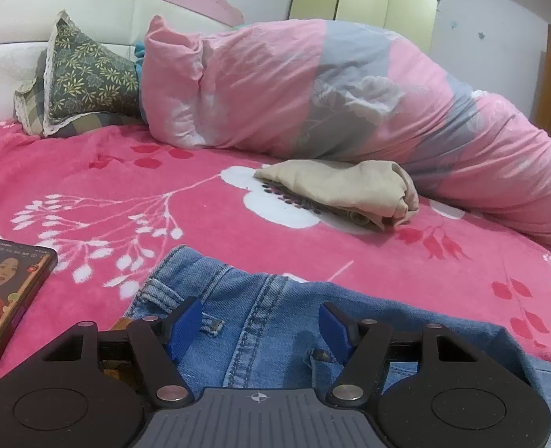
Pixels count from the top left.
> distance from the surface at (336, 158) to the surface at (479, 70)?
roughly 2205 mm
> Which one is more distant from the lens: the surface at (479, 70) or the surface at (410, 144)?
the surface at (479, 70)
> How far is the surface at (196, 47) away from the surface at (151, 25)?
roughly 93 mm
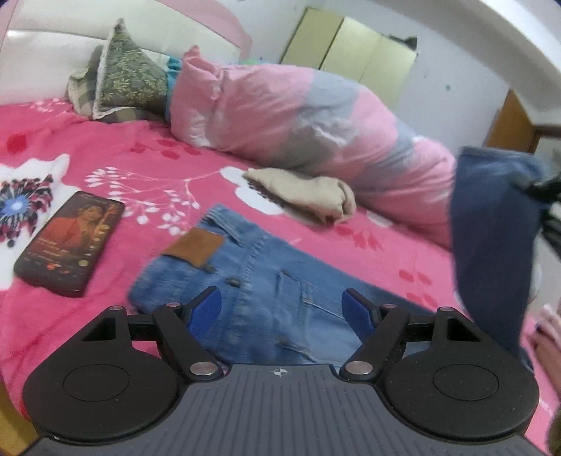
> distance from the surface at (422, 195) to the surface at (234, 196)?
roughly 522 mm
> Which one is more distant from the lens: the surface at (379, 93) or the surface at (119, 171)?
the surface at (379, 93)
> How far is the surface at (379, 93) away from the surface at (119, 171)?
roughly 2126 mm
